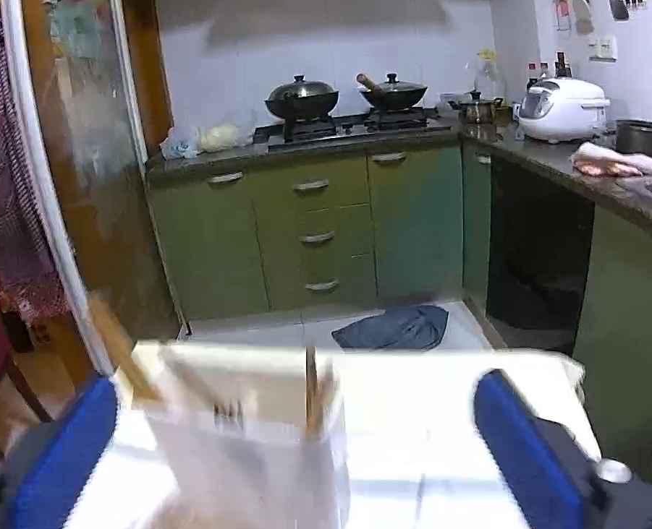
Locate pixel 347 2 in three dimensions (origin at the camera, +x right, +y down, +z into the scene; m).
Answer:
(0.131, -1.304, 1.954)

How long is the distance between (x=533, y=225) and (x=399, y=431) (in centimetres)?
100.4

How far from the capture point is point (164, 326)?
1769 millimetres

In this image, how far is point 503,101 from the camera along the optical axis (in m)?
2.09

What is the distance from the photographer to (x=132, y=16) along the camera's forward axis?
1.59 m

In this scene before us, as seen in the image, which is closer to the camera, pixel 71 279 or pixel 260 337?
pixel 71 279

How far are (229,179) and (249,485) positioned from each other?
60.75 inches

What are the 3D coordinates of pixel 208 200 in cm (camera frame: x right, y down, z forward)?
(-47.1, -25.7, 173.7)

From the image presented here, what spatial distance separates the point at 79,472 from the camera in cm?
8.3

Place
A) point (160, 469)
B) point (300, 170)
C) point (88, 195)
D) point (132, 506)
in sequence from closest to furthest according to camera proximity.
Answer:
point (132, 506) < point (160, 469) < point (88, 195) < point (300, 170)

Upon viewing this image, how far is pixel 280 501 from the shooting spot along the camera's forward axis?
0.28 m

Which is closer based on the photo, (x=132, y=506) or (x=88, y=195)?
(x=132, y=506)

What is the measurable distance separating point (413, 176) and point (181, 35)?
134.2 cm

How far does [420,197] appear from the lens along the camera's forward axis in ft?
5.91

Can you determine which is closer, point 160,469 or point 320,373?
point 320,373

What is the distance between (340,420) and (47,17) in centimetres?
132.0

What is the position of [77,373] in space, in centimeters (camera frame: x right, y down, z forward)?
(-89.3, 40.1, 140.2)

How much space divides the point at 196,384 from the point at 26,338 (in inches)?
88.66

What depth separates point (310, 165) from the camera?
5.629ft

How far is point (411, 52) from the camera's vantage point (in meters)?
2.08

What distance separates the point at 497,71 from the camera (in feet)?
6.83

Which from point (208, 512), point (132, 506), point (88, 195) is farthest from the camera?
point (88, 195)

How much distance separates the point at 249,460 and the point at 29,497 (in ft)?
0.73
